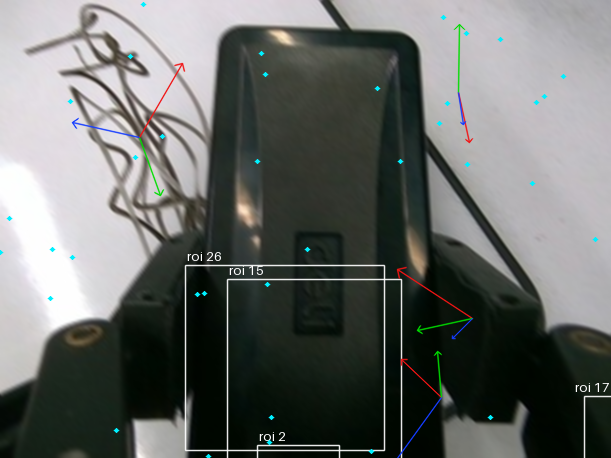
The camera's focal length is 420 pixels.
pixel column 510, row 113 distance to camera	153 mm
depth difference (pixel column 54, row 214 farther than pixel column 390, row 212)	40 mm
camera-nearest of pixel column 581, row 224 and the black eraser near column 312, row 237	The black eraser near column 312, row 237
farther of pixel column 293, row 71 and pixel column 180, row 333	Pixel column 293, row 71
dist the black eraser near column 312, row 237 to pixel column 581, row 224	110 mm
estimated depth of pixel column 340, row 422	73 mm
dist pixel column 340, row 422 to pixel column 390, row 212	40 mm
